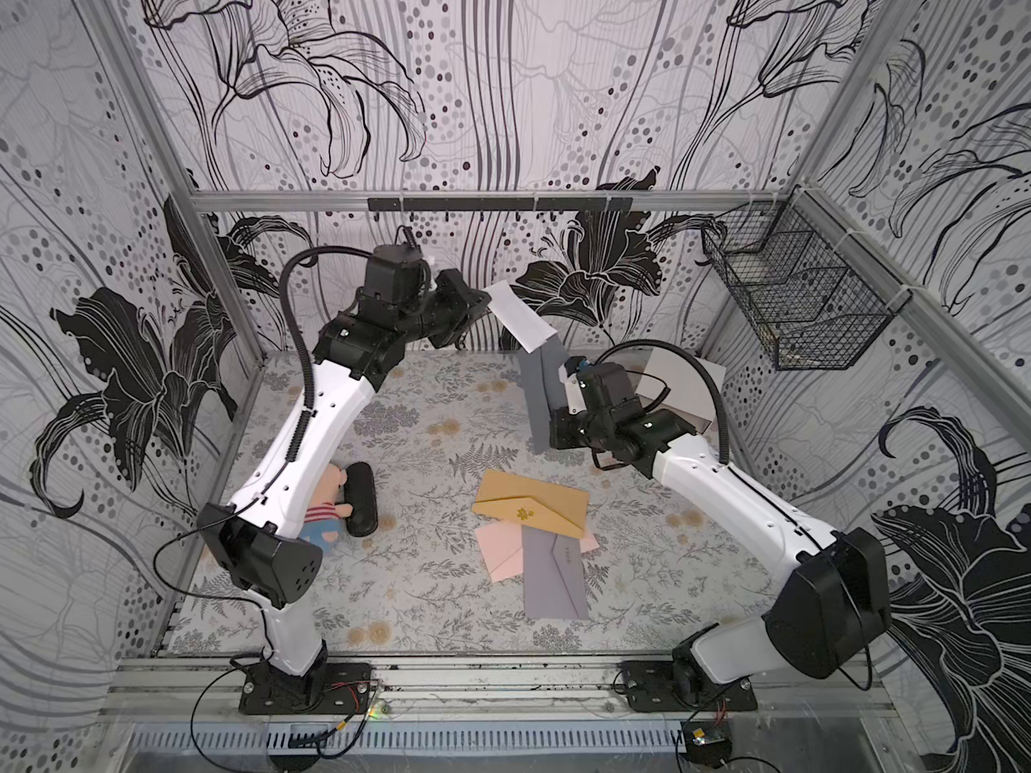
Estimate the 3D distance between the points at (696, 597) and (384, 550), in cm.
57.8
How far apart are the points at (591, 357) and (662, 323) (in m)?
0.196
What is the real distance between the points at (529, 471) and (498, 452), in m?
0.083
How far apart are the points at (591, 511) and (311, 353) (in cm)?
67.3
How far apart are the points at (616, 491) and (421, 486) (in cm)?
41.0
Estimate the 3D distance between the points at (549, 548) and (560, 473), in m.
0.178
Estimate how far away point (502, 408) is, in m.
1.118
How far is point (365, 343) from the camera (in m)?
0.507
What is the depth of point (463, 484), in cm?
99.5
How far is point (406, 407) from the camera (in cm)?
112.5
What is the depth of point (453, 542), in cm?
91.2
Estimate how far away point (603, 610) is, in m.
0.833
